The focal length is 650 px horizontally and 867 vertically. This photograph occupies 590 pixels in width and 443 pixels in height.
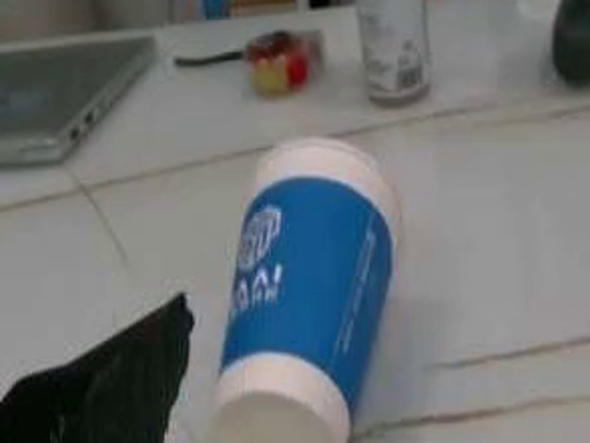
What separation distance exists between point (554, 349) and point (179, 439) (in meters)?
0.194

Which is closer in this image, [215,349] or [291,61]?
[215,349]

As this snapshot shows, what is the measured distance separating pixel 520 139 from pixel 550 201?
0.225 ft

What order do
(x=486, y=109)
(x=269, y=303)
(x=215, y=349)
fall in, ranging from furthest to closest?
(x=486, y=109) → (x=215, y=349) → (x=269, y=303)

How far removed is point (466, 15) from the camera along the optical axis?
2.081 ft

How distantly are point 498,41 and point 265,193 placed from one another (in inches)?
14.23

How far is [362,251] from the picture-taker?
0.925 ft

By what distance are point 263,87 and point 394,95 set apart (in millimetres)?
131

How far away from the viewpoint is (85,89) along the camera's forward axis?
0.662 m

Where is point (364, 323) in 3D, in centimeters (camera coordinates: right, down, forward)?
(3.0, 3.3, 27.4)

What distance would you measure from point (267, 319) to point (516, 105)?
12.14 inches

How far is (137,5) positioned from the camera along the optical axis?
276.4cm

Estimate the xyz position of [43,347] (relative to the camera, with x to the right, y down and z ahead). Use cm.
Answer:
(-15.2, 5.9, 41.7)

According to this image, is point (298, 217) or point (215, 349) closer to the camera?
point (298, 217)

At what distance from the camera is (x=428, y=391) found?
0.312 m

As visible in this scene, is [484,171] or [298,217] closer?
[298,217]

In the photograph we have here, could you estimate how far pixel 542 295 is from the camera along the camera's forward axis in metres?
0.338

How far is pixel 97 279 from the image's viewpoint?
17.96 inches

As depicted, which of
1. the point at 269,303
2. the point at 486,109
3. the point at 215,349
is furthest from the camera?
the point at 486,109

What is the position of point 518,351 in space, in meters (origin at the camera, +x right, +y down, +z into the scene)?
(0.114, 0.049, 0.314)

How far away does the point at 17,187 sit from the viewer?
1.916ft

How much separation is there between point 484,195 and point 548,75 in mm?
149

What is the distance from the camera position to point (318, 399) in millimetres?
248
